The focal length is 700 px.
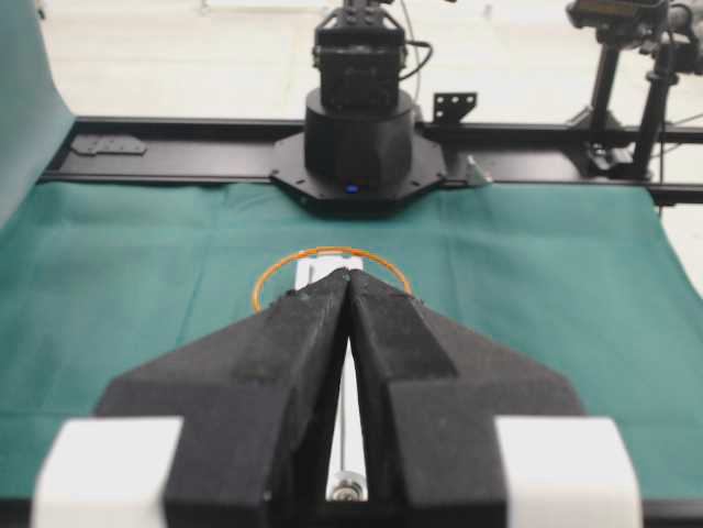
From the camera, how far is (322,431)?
0.313 feet

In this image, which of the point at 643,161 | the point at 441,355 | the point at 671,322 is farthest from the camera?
the point at 643,161

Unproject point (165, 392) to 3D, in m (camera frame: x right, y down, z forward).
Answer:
(-0.015, 0.012, 0.061)

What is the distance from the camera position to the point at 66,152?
860 mm

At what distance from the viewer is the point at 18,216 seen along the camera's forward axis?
73.2 centimetres

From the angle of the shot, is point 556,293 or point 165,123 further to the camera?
point 165,123

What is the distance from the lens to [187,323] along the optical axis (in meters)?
0.609

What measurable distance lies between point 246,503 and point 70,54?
11.453 ft

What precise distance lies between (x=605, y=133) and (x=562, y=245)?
292mm

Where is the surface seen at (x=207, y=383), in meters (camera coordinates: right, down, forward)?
(-0.012, 0.011, 0.063)

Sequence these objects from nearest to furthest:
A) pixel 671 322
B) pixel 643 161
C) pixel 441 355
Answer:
pixel 441 355, pixel 671 322, pixel 643 161

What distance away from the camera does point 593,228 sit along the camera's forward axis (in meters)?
0.750

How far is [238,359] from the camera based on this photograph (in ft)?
0.233

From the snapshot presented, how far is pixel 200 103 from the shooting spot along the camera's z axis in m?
2.816

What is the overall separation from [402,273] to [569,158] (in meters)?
0.354

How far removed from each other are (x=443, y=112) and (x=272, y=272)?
1.281 feet

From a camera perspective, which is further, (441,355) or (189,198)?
(189,198)

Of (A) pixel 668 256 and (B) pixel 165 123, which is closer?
(A) pixel 668 256

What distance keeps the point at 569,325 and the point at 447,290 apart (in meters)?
0.113

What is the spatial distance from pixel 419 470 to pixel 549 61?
3.490 meters

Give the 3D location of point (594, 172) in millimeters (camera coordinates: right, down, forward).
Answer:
(318, -109, 868)

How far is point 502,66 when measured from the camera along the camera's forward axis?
318.1 centimetres

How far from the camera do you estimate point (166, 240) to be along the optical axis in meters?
0.714
